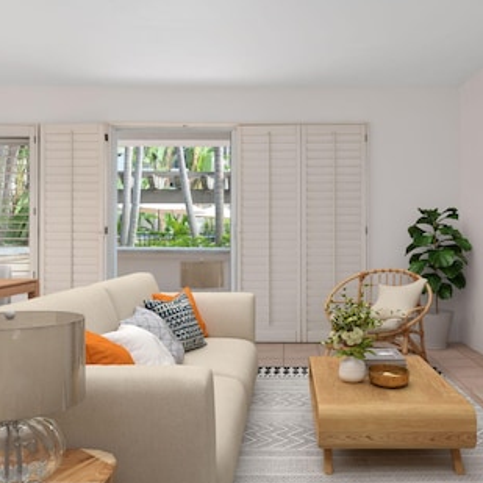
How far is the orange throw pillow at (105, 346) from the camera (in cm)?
223.6
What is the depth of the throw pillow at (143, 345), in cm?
279.3
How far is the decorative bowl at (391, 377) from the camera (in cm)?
302.0
